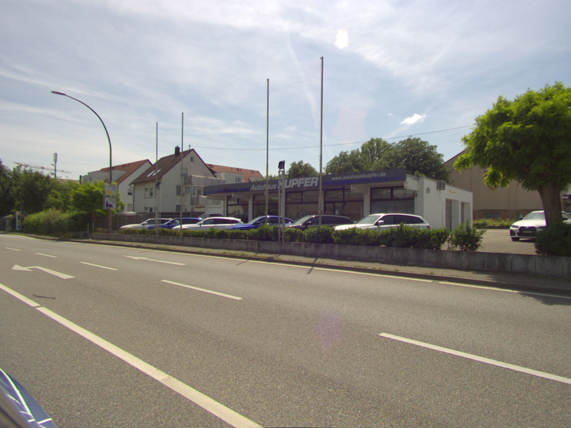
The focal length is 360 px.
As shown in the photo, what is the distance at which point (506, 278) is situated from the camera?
288 inches

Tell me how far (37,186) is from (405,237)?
198 feet

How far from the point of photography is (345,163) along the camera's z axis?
5304 cm

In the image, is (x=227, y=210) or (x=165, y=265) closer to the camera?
(x=165, y=265)

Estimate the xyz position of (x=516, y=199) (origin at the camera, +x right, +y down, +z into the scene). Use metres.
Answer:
(31.18, -1.94, 46.91)

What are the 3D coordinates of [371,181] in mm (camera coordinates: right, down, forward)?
(5430, -1963, 22197)

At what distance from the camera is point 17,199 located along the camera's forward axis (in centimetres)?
5408

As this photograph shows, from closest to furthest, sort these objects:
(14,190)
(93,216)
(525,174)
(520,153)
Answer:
(520,153) < (525,174) < (93,216) < (14,190)

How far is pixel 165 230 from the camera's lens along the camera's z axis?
20491 mm

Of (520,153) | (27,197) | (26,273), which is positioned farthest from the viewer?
(27,197)

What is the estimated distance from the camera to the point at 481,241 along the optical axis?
8854 millimetres

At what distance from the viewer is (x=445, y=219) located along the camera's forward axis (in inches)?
998

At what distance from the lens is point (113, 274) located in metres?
9.72

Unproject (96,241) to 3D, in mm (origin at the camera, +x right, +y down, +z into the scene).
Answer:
(-13569, 1908, 26206)

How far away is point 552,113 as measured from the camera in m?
7.21

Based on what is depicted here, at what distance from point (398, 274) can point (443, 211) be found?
18.5 m

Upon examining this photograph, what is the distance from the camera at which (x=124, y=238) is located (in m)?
23.3

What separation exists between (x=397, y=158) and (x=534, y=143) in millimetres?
39737

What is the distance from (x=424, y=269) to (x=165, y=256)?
34.3ft

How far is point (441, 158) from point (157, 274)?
45.7 metres

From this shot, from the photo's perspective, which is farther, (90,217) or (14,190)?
(14,190)

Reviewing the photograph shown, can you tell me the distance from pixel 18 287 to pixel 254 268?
561 centimetres

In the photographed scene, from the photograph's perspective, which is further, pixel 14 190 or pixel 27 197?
pixel 14 190
